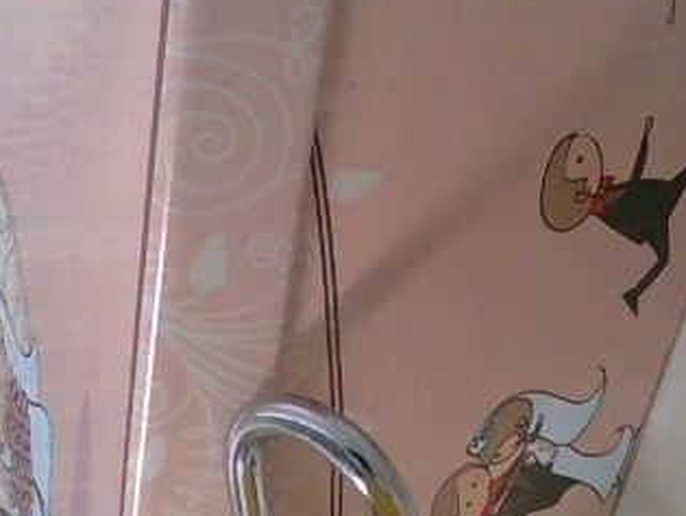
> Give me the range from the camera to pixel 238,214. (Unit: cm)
Around 8.7 centimetres.
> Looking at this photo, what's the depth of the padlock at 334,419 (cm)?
The camera is 8.6 centimetres from the padlock at 334,419.
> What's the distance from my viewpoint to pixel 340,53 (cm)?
Roughly 8.8 centimetres from the viewpoint.
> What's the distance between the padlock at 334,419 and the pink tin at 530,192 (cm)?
I'd say 4.0 centimetres.
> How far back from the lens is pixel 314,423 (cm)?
8.6 centimetres or so.
